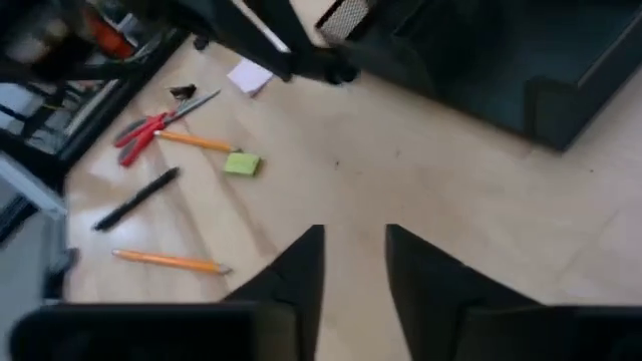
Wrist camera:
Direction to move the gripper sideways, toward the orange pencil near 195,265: left.
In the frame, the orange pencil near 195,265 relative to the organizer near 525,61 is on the left.
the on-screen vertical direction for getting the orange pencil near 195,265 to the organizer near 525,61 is up
